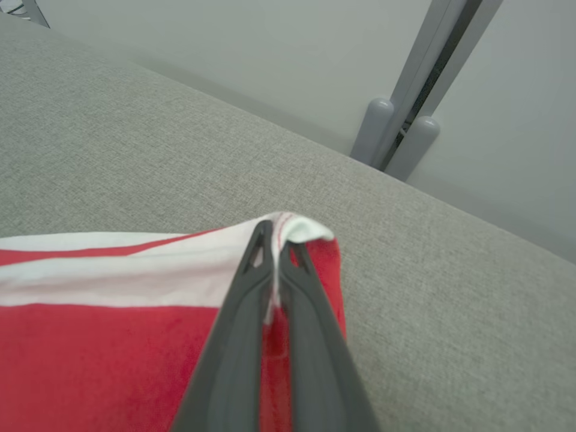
Measured from the camera, the farther of pixel (41, 77) and pixel (429, 108) is pixel (429, 108).
Pixel (363, 209) and pixel (485, 208) sit about 40.0 cm from each other.
The distance separating pixel (317, 104) and pixel (501, 48) is roughly 26.1 cm.
